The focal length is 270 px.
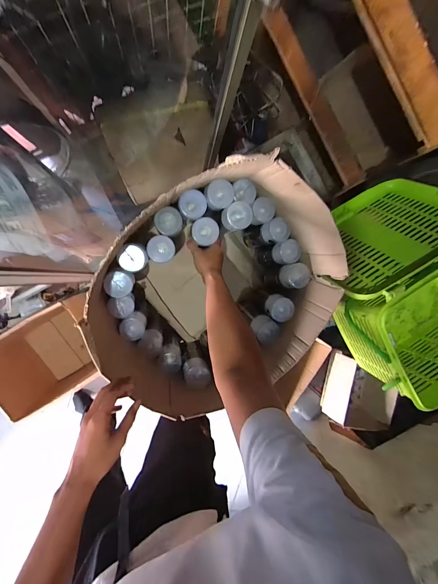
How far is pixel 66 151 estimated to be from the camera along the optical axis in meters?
1.049

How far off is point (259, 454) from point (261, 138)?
1.197m

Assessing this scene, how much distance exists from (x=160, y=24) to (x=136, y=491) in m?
1.177

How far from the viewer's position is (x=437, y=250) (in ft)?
2.029

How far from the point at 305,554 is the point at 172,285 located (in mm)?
621

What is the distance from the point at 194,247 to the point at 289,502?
497 millimetres

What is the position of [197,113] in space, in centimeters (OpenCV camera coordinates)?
(-6.2, -51.9, 77.8)

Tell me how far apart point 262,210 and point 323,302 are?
27.2 centimetres

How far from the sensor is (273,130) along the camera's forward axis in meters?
1.121

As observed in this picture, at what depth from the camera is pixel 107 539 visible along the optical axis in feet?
1.527

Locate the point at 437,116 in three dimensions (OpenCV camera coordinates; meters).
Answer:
(0.456, -0.367, 0.558)

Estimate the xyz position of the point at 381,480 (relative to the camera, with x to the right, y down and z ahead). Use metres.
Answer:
(0.588, 0.684, 0.970)

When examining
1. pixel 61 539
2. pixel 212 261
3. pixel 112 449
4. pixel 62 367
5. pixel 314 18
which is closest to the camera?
pixel 61 539

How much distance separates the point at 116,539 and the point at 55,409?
71.3 centimetres

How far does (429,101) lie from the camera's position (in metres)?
0.558

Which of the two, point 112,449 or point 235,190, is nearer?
point 112,449

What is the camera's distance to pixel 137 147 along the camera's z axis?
2.742 ft

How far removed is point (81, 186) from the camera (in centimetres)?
119.0

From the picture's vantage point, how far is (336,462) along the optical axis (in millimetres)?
1133

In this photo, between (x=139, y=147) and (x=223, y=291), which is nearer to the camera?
(x=223, y=291)

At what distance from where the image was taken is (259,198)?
0.660 meters

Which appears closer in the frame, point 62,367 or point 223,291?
point 223,291

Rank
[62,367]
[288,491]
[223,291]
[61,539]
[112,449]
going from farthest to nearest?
[62,367]
[223,291]
[112,449]
[61,539]
[288,491]
